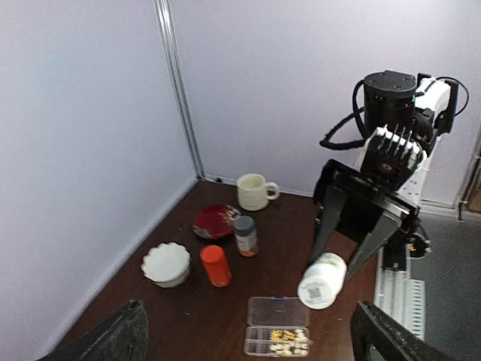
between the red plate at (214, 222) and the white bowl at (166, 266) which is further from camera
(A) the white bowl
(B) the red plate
(B) the red plate
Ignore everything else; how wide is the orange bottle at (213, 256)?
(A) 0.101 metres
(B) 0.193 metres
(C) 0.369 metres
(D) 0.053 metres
(D) 0.053 metres
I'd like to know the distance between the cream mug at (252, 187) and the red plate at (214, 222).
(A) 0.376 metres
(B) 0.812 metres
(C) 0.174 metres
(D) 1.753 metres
(C) 0.174 metres
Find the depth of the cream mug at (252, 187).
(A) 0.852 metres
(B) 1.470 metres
(A) 0.852 metres
